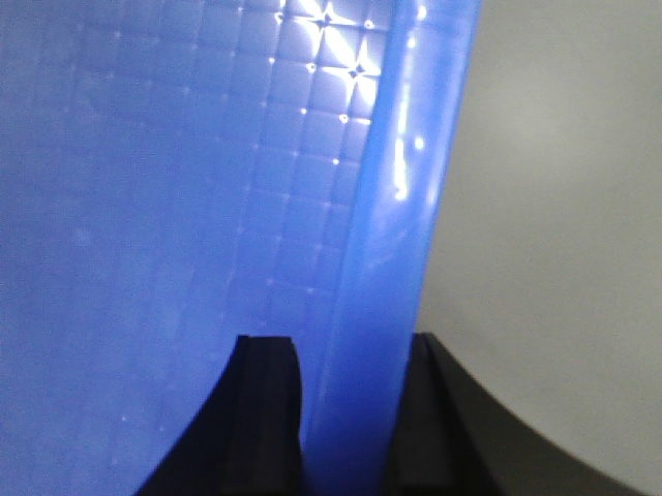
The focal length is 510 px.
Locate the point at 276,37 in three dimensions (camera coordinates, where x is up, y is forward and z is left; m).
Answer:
(0.098, 0.258, 0.027)

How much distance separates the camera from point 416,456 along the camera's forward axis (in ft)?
0.259

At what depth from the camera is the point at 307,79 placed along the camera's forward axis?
256 mm

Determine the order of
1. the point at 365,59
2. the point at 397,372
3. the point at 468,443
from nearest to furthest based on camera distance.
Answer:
the point at 468,443 → the point at 397,372 → the point at 365,59

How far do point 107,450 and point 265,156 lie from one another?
0.167m

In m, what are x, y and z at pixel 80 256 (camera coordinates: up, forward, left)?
(-0.012, 0.263, 0.127)

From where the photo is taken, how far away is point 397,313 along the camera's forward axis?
0.096 metres

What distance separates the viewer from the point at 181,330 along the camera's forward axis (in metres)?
0.257

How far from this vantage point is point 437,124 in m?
0.098

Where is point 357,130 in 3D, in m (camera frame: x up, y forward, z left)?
(0.051, 0.256, -0.014)

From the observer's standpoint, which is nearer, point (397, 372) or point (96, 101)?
point (397, 372)

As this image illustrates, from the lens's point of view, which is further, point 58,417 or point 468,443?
point 58,417

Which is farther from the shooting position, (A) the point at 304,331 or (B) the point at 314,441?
(A) the point at 304,331

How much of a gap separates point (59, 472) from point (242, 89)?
21.4cm

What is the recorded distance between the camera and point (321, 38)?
255 mm

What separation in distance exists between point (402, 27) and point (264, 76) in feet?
0.548

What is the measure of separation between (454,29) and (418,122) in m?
0.020

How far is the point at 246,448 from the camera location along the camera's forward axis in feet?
0.245

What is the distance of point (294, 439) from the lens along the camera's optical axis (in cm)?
8.1

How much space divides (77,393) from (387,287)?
0.226 m

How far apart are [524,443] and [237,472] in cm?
3.9

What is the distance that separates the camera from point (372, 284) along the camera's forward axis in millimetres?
96

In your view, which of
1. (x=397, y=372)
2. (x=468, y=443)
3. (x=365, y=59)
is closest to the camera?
(x=468, y=443)
